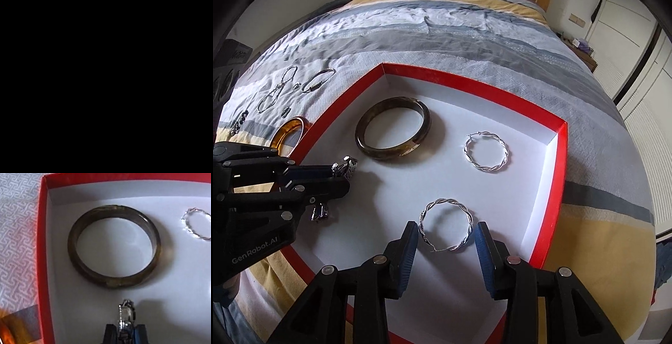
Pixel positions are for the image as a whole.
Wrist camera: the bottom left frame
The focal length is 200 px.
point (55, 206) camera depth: 17 cm
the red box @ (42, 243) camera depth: 11 cm
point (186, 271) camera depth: 15 cm
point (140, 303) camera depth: 13 cm
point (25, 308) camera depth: 12 cm
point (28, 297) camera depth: 13 cm
